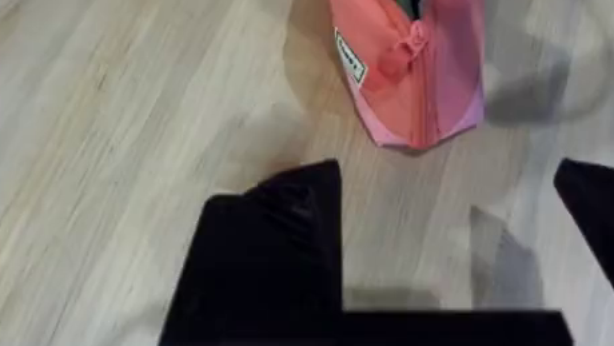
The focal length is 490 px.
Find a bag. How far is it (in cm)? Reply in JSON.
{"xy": [413, 59], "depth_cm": 25.4}
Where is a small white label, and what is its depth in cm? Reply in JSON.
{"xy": [357, 67], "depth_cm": 30.2}
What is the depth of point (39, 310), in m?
0.28
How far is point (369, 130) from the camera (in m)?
0.32
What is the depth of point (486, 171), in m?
0.33
